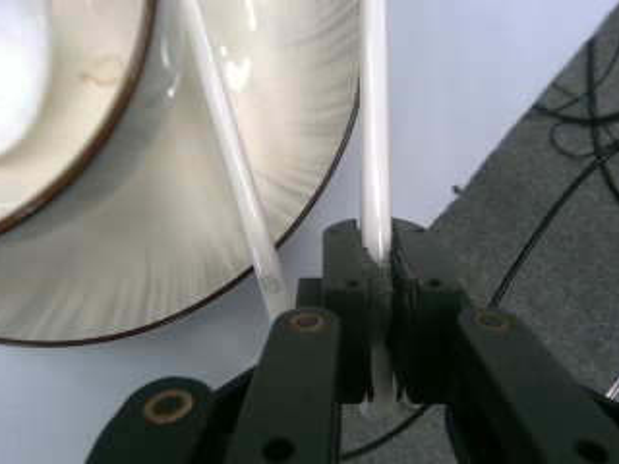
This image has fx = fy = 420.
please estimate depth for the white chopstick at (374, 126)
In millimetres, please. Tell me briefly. Depth: 99 millimeters.
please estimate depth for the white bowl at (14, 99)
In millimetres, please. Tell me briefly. Depth: 131 millimeters.
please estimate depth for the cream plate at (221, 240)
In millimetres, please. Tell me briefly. Depth: 140 millimeters.
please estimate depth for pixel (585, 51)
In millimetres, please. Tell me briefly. Depth: 847 millimeters.
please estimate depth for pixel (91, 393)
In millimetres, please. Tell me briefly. Depth: 152 millimeters.
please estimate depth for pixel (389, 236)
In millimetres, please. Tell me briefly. Depth: 98 millimeters.
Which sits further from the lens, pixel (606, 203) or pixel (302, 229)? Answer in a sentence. The farther one is pixel (606, 203).
